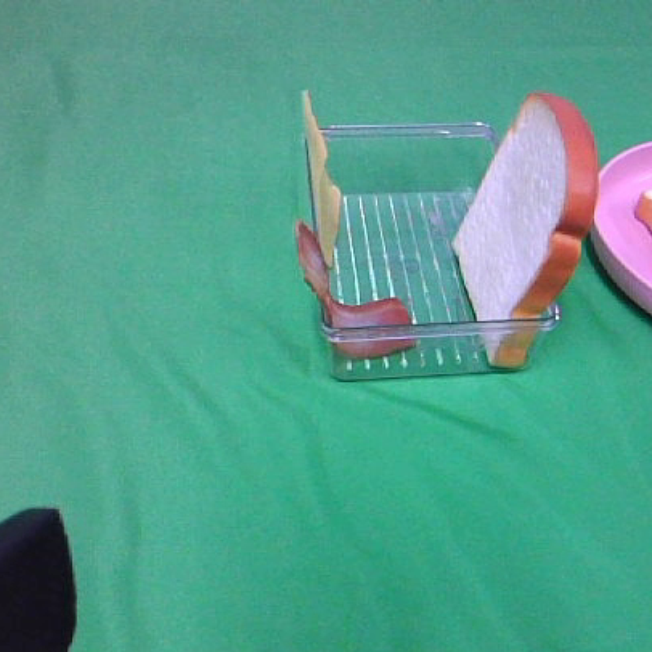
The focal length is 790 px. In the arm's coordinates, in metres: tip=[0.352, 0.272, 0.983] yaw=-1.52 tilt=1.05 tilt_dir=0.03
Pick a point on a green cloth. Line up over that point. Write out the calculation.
Green cloth: pixel (204, 484)
Spot straight below the gripper: below the image
Error right in the image ≈ -0.080 m
Error up in the image ≈ 0.154 m
Image right, in the arm's axes = (cos(yaw), sin(yaw)) = (cos(-1.52), sin(-1.52)) = (0.051, -0.999)
Image up, in the arm's axes = (-sin(yaw), cos(yaw)) = (0.999, 0.051)
Move = error right × image right + error up × image up = -0.080 × (0.051, -0.999) + 0.154 × (0.999, 0.051) = (0.150, 0.088) m
Target = tip + move = (0.352, 0.272) + (0.150, 0.088) = (0.502, 0.360) m
Length of the move = √(0.150² + 0.088²) = 0.174 m
Lined up to begin with (within 0.02 m)? 0.174 ≥ 0.02, so no
